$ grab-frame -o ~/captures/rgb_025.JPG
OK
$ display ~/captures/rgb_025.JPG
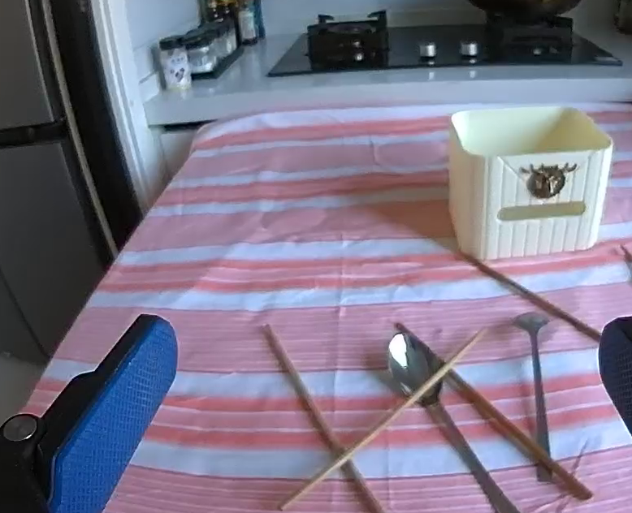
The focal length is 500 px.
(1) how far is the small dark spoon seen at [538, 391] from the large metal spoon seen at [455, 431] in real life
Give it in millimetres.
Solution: 77 mm or so.
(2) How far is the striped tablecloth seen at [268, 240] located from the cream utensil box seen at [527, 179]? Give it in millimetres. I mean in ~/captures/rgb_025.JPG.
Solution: Looks like 305 mm.
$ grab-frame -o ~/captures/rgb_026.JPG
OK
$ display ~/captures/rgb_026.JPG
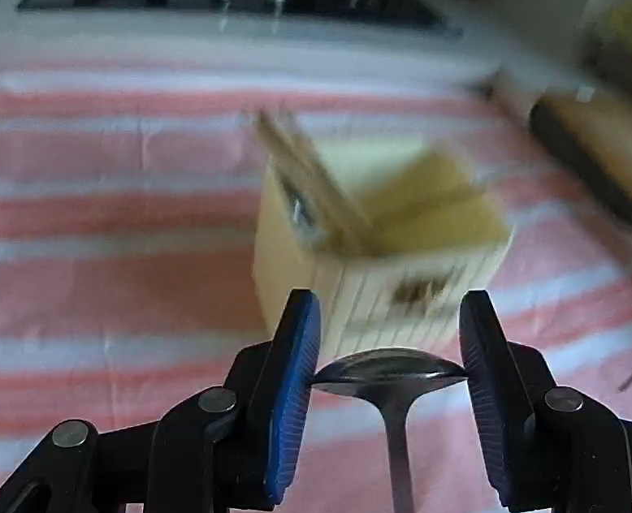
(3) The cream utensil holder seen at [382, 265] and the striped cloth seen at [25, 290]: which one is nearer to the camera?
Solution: Pretty sure it's the cream utensil holder.
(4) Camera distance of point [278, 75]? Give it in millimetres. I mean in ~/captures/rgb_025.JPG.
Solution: Roughly 989 mm.
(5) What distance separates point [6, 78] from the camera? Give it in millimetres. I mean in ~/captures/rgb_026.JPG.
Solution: About 521 mm from the camera.
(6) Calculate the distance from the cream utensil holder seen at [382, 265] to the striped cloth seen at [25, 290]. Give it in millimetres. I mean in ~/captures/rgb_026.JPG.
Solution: About 293 mm.
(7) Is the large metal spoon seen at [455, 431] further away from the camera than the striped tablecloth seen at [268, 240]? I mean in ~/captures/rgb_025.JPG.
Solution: Nope
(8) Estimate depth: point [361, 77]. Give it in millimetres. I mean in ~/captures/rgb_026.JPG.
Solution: 699 mm from the camera.
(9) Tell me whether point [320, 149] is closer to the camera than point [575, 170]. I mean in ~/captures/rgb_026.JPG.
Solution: Yep
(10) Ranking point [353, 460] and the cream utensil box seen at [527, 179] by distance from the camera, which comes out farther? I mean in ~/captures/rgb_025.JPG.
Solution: The cream utensil box seen at [527, 179] is more distant.
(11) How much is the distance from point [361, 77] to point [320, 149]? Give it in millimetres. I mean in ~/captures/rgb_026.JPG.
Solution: I get 376 mm.
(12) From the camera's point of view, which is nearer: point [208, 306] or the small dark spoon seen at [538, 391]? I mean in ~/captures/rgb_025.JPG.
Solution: Pretty sure it's the small dark spoon seen at [538, 391].
